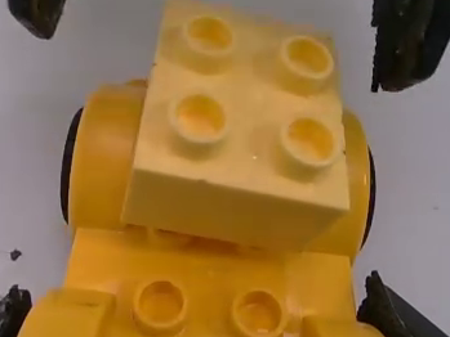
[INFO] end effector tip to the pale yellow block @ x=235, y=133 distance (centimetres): 4.0
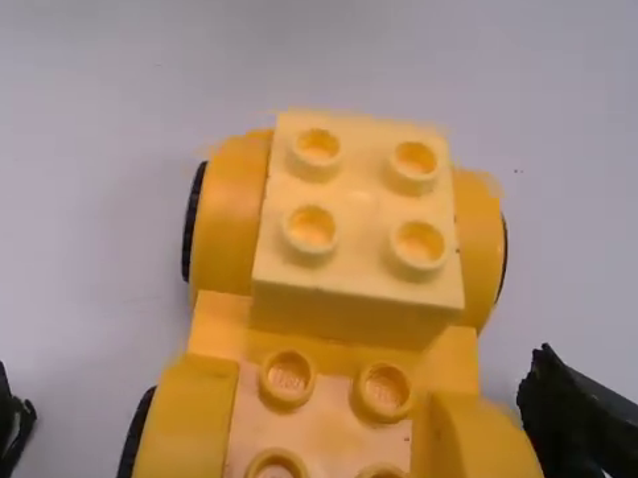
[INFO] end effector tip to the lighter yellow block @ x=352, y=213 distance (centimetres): 3.8
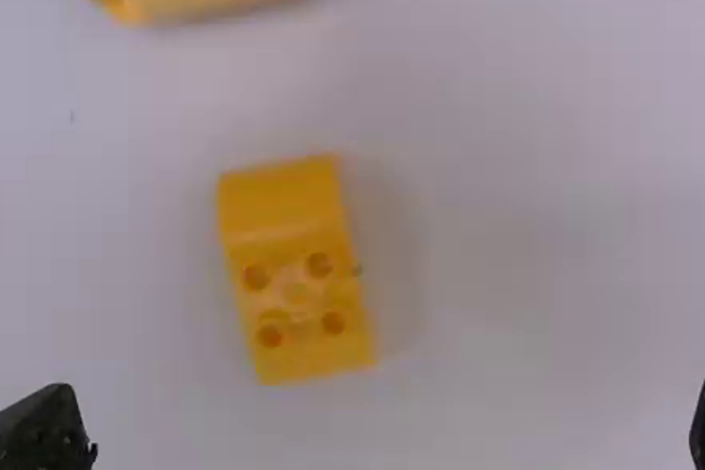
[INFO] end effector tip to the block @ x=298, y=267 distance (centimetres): 6.3
